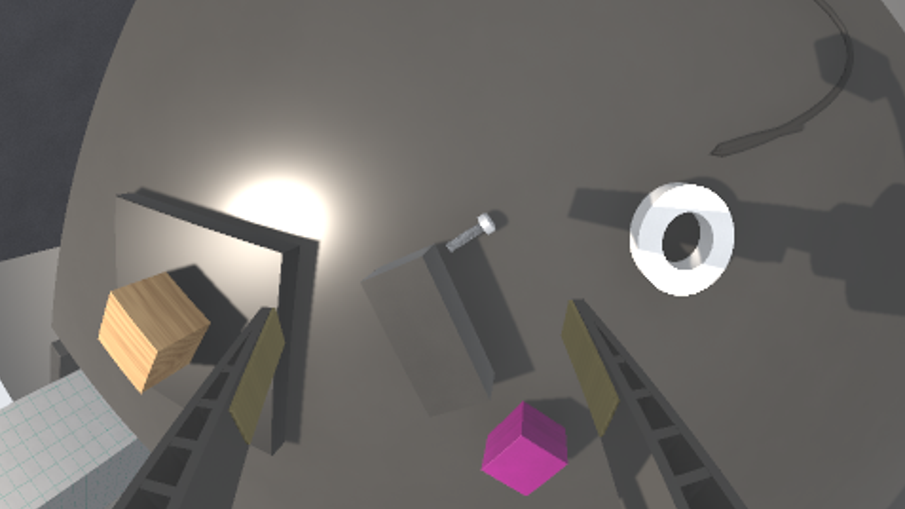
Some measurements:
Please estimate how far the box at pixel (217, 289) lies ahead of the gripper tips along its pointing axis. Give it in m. Approximately 0.120 m
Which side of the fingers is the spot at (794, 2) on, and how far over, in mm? Right: 238 mm
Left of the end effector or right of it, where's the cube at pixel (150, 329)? Left
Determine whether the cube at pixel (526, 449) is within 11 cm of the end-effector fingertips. No
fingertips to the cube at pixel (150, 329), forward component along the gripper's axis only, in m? Approximately 0.076 m
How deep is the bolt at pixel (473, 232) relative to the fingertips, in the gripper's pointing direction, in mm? Approximately 104 mm
